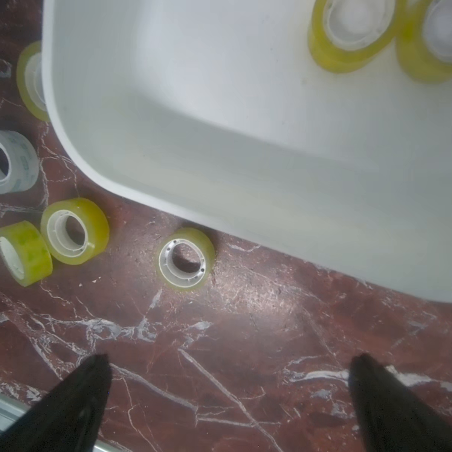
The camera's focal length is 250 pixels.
[request] Along the approach direction, how far is the yellowish tape roll near <21, 245> past the fingertips? (in centimetres)
[reply] about 10.3 cm
[request] Left or right: where is the yellowish tape roll near <21, 245> relative to the jaws?
[reply] left
